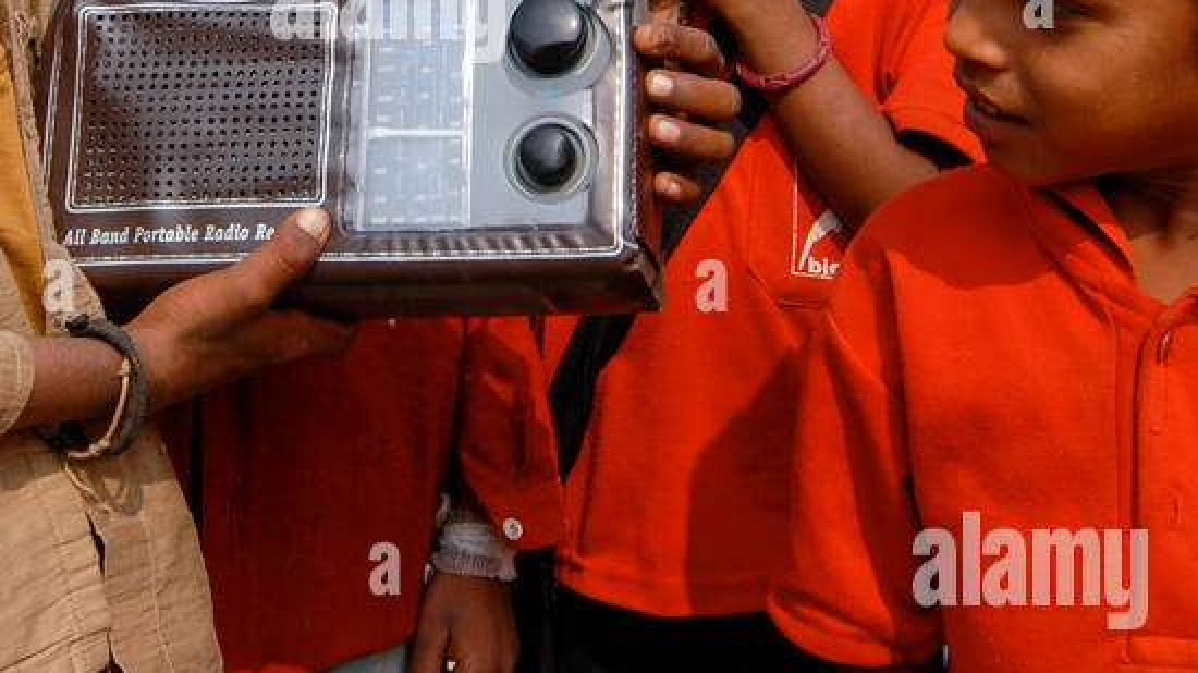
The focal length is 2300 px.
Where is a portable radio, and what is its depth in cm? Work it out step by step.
Position in the image: (360, 109)
Edges: (44, 105), (639, 116)
Size in pixels = √((639 − 44)² + (116 − 105)²) = 595 px
Real size ≈ 23.2 cm
Distance from the camera = focal length × real size ÷ size in pixels = 2300 × 23.2 ÷ 595 = 89.7 cm
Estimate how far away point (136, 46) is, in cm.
91.5
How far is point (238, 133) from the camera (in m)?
0.900
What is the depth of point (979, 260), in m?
0.914
